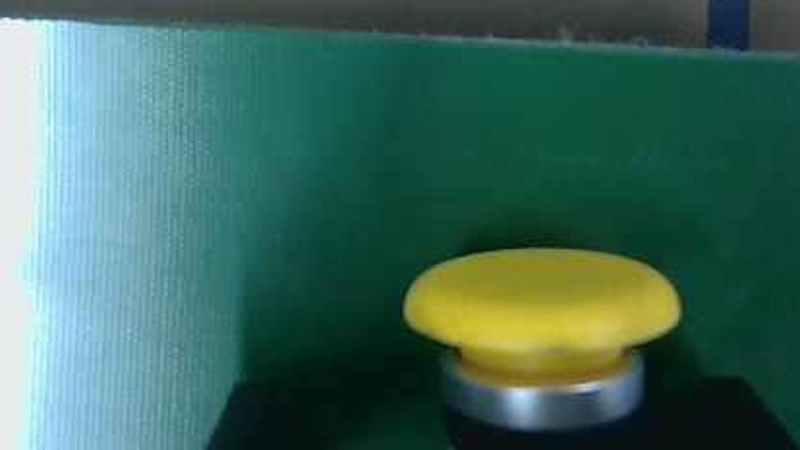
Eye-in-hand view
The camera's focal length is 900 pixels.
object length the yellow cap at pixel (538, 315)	1.6 inches.
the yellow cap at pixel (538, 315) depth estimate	4.9 inches.
